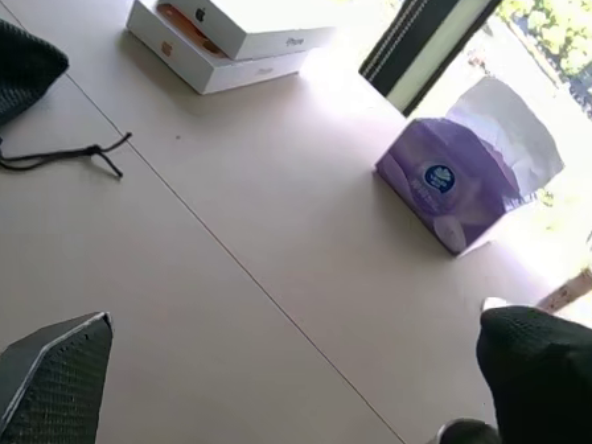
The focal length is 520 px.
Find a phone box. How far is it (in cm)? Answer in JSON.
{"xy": [160, 25], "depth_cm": 40.7}
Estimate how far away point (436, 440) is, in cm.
20.6
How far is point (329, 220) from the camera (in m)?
0.404
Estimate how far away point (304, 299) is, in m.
0.331
